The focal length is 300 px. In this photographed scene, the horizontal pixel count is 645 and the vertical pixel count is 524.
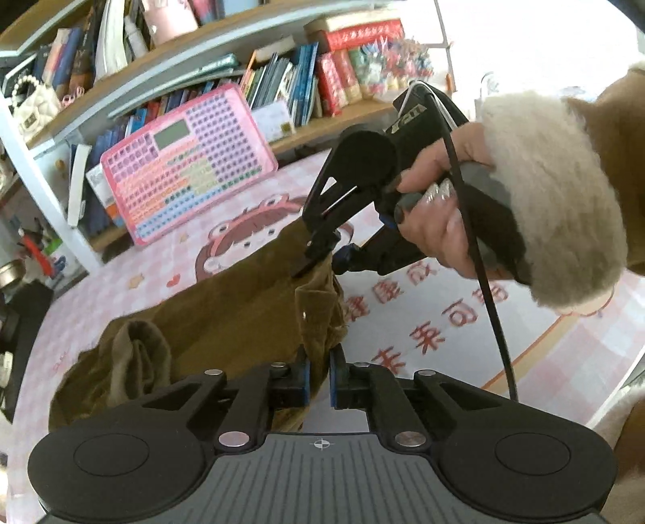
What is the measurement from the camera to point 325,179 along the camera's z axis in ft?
0.665

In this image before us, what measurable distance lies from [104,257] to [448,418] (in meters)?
0.725

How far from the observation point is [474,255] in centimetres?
12.7

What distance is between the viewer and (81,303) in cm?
44.8

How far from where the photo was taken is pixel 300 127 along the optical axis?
0.598 m

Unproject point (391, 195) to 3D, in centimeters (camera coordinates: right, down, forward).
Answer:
(4.5, -5.6, 19.3)

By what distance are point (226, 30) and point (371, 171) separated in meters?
0.523

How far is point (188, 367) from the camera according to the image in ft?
0.818

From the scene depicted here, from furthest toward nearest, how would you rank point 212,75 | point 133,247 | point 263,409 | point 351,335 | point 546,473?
point 133,247 > point 212,75 > point 351,335 > point 263,409 > point 546,473

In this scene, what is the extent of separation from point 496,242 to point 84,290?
2.239ft

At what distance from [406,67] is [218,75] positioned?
1.329 ft

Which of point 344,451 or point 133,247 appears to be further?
point 133,247

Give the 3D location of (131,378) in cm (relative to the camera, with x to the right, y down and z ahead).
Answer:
(-16.2, 8.4, 20.6)

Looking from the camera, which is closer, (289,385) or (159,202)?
(289,385)

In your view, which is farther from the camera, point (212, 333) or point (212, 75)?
point (212, 75)

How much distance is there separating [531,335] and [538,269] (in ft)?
0.427

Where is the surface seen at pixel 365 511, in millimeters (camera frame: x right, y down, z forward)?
(7, 39, 39)

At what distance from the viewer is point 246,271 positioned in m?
0.286

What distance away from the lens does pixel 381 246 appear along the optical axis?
23.7cm

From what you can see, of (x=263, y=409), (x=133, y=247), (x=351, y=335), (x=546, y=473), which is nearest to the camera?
(x=546, y=473)

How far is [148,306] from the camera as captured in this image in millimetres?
366

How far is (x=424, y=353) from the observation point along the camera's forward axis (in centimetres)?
21.6

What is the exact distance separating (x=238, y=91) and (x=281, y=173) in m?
0.195
